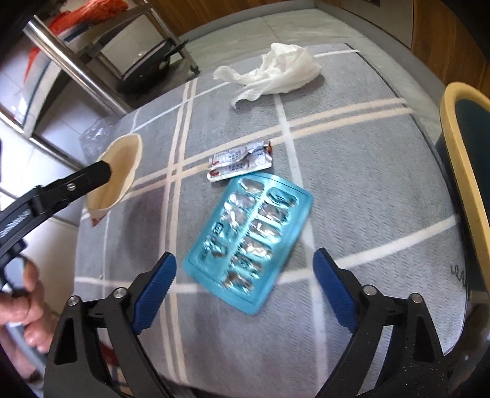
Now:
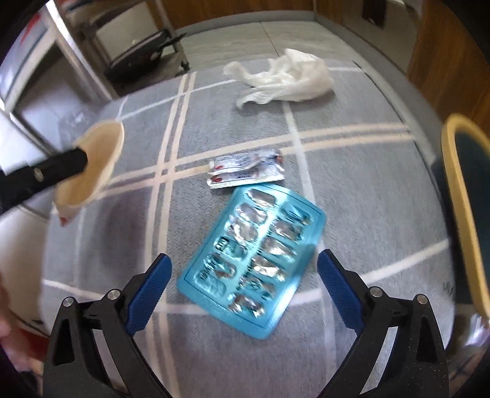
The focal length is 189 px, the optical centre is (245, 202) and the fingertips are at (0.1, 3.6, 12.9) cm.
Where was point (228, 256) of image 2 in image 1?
[223, 238]
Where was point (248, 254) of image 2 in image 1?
[238, 235]
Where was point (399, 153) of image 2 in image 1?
[393, 128]
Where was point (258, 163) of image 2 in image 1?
[246, 155]
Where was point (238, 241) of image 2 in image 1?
[230, 225]
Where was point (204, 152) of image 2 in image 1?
[206, 151]
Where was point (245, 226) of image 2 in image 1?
[238, 212]
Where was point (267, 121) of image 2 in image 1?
[259, 115]
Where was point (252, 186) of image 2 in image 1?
[244, 176]
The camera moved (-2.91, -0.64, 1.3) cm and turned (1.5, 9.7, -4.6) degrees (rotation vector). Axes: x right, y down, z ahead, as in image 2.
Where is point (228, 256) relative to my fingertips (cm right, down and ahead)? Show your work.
Match in image 1: (223, 238)
Lens distortion: small
With the camera's turn undone = (223, 238) rotated by (-1.5, -9.7, 4.6) degrees = (186, 241)
Disparity in x = 186 − 228 = -42 px
Pixels from centre = 186 − 245 = -59 px
Depth = (focal length × move right − pixels from centre × move ahead) ÷ disparity = (189 × (-2.91) − (-59) × 1.3) ÷ (-42) = (-549.99 − (-76.7)) ÷ (-42) = -473.29 ÷ (-42) = 11.3 cm
Right of the camera = (x − centre x) × depth ÷ focal length = (228 − 245) × 11.3 ÷ 189 = -1.0 cm
Down from the camera = (y − centre y) × depth ÷ focal length = (256 − 202) × 11.3 ÷ 189 = 3.2 cm
Offset = (right, down, depth) − fingertips = (-1.0, 3.2, 11.3) − (0.1, 3.6, 12.9) = (-1.1, -0.4, -1.6) cm
Between the fingers? yes
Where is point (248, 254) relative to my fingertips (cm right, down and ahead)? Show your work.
Match in image 1: (238, 235)
Lens distortion: small
With the camera's turn undone = (238, 235) rotated by (-1.5, -9.7, 4.6) degrees = (202, 239)
Disparity in x = 202 − 248 = -46 px
Pixels from centre = 202 − 245 = -43 px
Depth = (focal length × move right − pixels from centre × move ahead) ÷ disparity = (189 × (-2.91) − (-43) × 1.3) ÷ (-46) = (-549.99 − (-55.9)) ÷ (-46) = -494.09 ÷ (-46) = 10.7 cm
Right of the camera = (x − centre x) × depth ÷ focal length = (248 − 245) × 10.7 ÷ 189 = 0.2 cm
Down from the camera = (y − centre y) × depth ÷ focal length = (254 − 202) × 10.7 ÷ 189 = 2.9 cm
Offset = (right, down, depth) − fingertips = (0.2, 2.9, 10.7) − (0.1, 3.6, 12.9) = (0.1, -0.7, -2.2) cm
Between the fingers? maybe
